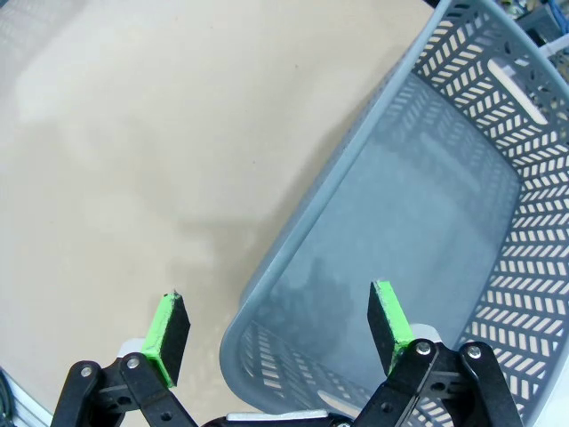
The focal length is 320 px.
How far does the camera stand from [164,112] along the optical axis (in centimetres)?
24.4

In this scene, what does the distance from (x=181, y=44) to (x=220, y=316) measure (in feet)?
0.77

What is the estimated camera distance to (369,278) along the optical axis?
25.8 cm

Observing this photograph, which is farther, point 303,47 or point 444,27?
point 303,47

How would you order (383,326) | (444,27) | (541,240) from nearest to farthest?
(383,326) < (444,27) < (541,240)

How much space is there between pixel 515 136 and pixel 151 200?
0.34 meters

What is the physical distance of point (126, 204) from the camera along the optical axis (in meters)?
0.23

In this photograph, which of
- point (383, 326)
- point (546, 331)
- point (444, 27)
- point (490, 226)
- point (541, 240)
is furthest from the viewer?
point (490, 226)

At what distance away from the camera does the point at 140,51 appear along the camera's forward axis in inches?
9.60

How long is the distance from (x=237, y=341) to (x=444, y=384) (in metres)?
0.08

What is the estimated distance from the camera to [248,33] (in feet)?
0.86

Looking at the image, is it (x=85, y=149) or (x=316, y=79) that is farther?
(x=316, y=79)

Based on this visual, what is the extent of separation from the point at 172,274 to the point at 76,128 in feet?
0.50

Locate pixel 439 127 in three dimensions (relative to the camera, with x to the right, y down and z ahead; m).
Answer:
(0.151, -0.093, 0.282)

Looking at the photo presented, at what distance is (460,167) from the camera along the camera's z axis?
11.15 inches

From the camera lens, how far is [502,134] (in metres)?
0.27

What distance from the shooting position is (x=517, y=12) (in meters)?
1.59

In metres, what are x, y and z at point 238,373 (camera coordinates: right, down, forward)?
(-0.018, 0.059, 0.118)

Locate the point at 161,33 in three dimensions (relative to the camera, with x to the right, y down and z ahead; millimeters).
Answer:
(-114, -175, 248)

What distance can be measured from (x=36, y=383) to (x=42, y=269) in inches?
4.31

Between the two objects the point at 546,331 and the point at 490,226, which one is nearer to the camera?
the point at 546,331

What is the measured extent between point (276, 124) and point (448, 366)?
222 mm

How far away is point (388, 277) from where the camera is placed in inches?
10.28
